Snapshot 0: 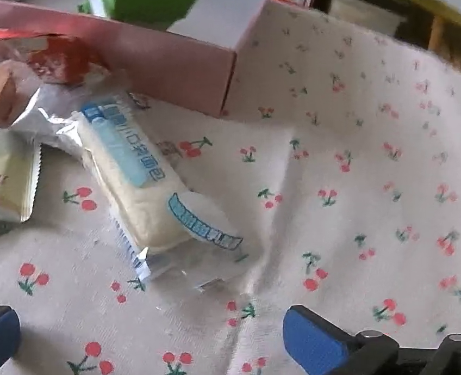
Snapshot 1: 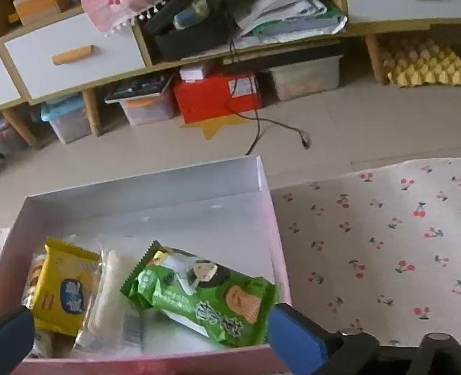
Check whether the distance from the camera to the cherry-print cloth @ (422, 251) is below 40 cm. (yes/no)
Yes.
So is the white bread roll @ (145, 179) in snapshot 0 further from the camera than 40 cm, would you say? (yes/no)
No.
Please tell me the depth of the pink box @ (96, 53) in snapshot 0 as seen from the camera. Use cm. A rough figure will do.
21 cm.
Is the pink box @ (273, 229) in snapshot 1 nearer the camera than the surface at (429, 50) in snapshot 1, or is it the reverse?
The pink box @ (273, 229) in snapshot 1.
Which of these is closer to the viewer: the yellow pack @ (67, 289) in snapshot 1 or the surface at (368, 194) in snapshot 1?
The yellow pack @ (67, 289) in snapshot 1.
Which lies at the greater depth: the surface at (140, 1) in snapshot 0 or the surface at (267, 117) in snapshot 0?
The surface at (267, 117) in snapshot 0.
